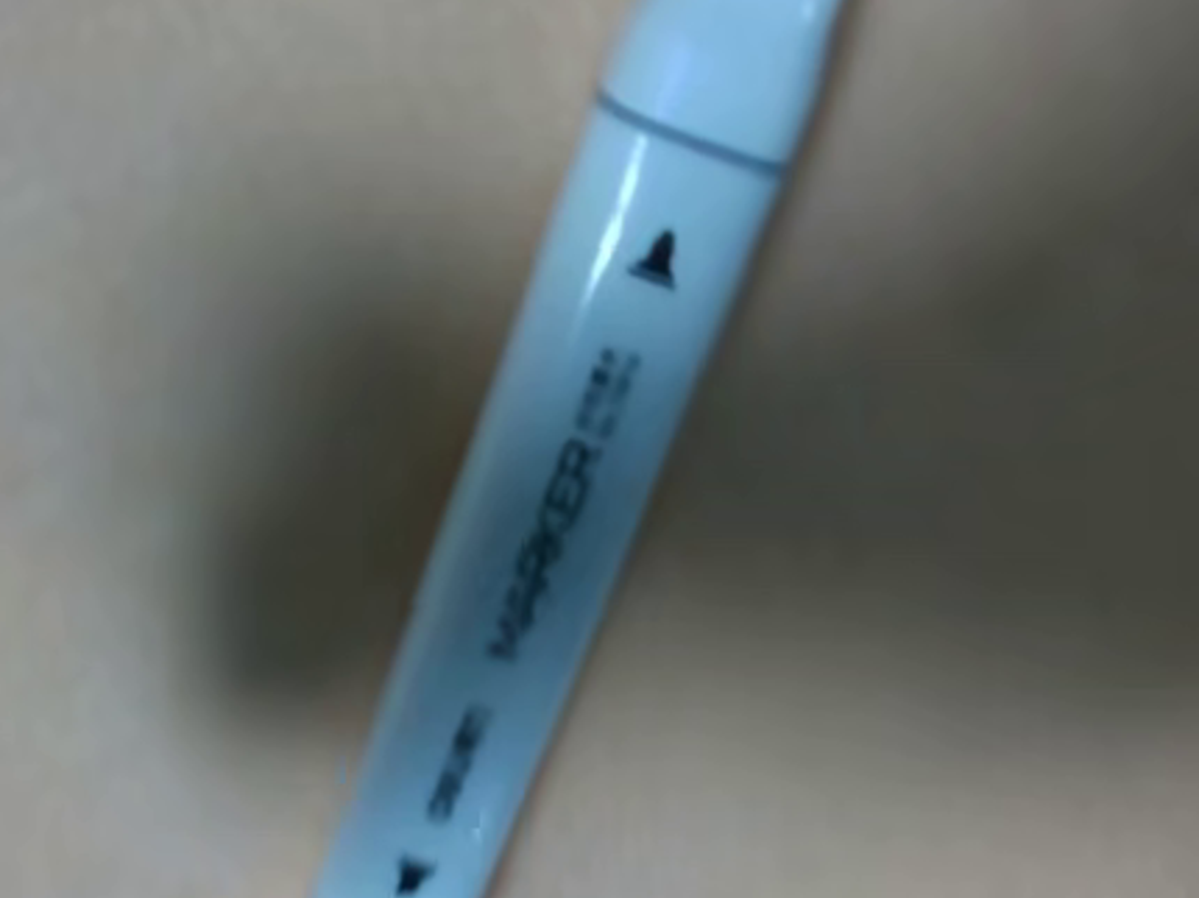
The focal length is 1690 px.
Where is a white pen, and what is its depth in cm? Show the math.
Pixel: (712, 73)
Endpoints: (452, 501), (619, 566)
Size in the image = √((619 - 452)² + (566 - 501)²) = 179 px
Physical size ≈ 1.5 cm
Depth = focal length · physical size / size in the image = 1690 · 1.5 / 179 = 14.2 cm
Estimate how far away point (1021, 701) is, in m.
0.16
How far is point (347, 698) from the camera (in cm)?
15.6
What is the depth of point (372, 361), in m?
0.14
